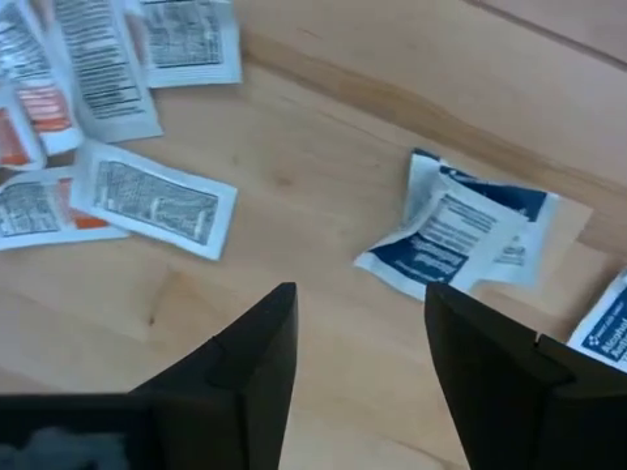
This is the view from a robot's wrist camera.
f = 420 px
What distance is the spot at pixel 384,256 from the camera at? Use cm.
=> 16
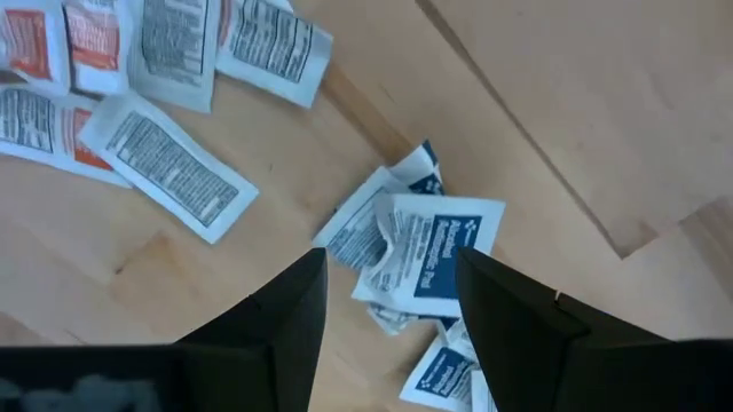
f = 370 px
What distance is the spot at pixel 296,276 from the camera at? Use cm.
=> 8
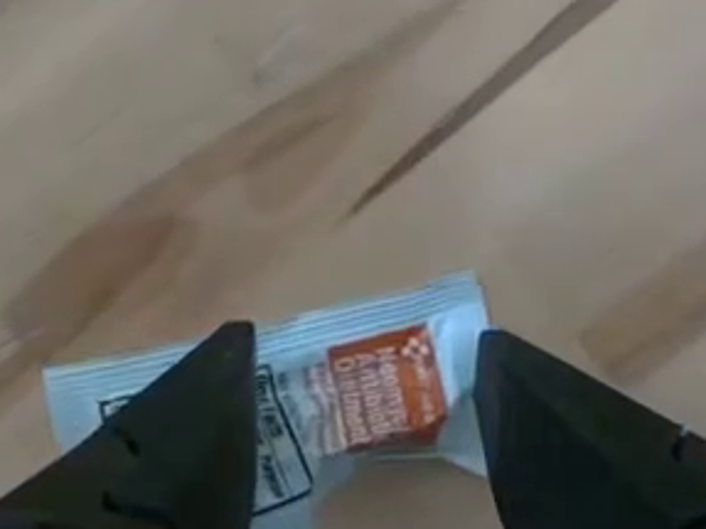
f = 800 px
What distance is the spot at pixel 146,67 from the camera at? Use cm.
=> 11
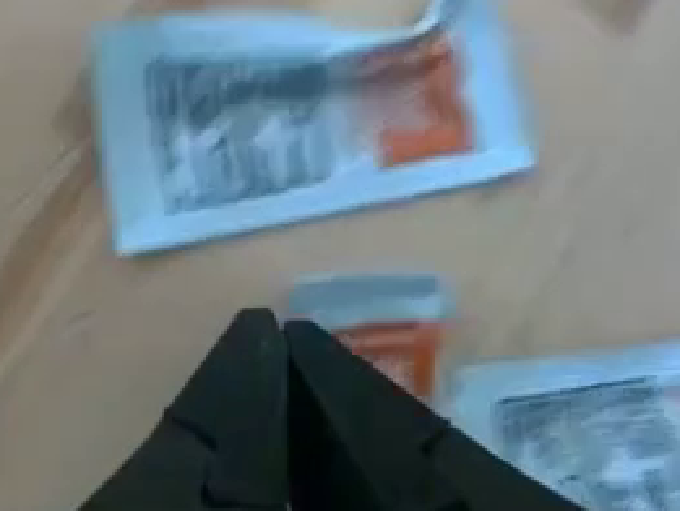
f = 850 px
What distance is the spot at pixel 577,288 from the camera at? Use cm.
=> 14
